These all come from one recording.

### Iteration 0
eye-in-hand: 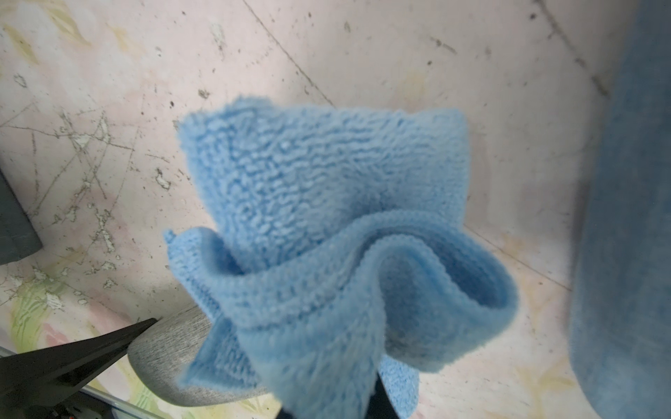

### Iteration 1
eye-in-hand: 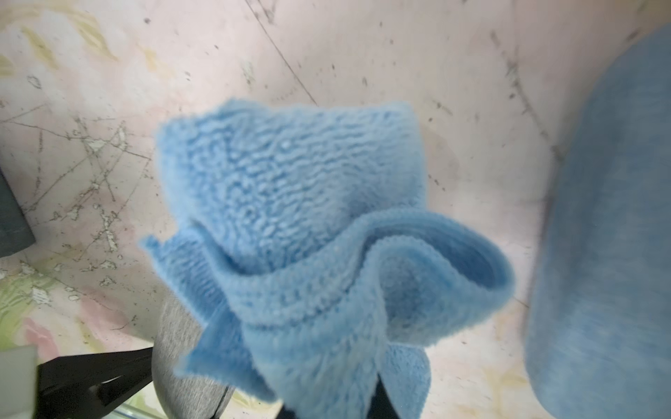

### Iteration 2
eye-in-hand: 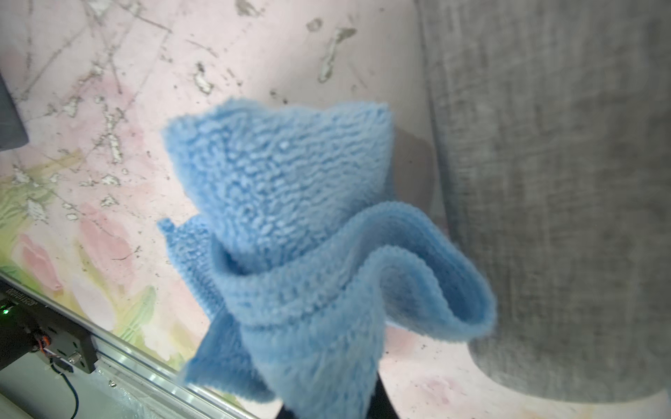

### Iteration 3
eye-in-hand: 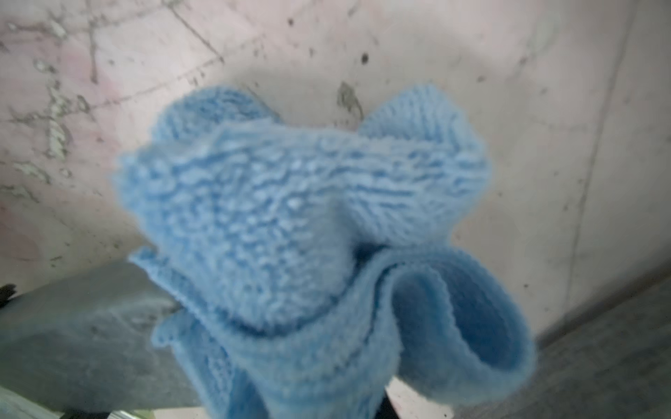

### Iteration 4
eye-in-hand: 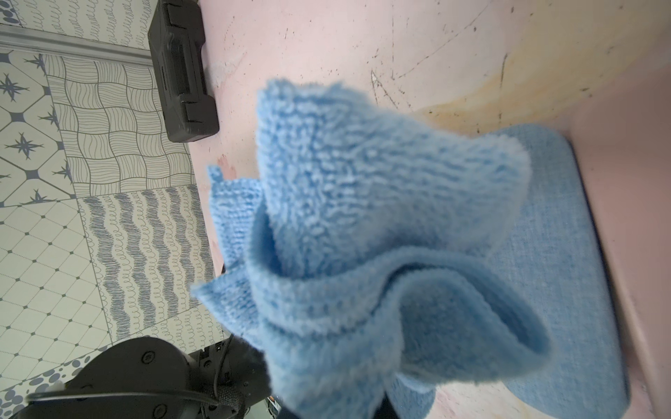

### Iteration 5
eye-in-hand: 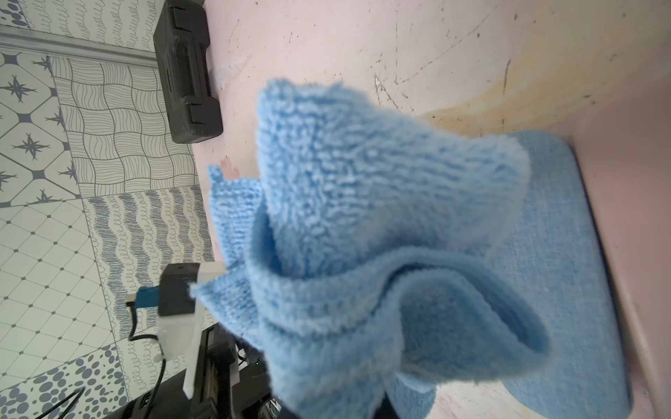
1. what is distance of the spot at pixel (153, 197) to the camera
Depth: 68.0cm.
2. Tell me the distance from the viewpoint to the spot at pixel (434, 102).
18.6cm.
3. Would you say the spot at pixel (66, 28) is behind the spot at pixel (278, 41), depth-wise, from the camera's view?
Yes.
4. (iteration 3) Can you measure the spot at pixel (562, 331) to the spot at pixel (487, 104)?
That's roughly 9.5cm.
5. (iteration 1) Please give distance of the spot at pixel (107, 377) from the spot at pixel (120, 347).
It comes to 8.4cm.
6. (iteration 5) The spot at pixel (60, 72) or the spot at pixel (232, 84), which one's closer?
It looks like the spot at pixel (232, 84) is nearer.
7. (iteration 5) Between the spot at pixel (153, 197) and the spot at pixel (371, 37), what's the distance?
approx 73.1cm
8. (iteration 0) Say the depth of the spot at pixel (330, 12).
I'd estimate 9.4cm.
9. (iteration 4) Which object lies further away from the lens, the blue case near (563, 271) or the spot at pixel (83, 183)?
The farther one is the spot at pixel (83, 183).
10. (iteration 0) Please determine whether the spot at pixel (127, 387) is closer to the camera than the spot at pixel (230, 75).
No.
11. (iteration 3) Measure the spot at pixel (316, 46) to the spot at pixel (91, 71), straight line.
Roughly 8.3cm.
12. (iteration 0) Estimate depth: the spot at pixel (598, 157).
The depth is 8.6cm.
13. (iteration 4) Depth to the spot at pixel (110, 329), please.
Around 61.7cm.
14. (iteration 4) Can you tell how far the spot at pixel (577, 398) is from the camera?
Its depth is about 12.5cm.
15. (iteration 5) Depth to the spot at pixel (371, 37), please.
21.7cm from the camera.
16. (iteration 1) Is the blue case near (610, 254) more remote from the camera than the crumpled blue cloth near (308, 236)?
Yes.
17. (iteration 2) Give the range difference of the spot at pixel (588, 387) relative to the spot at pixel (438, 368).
Depth difference is -6.5cm.
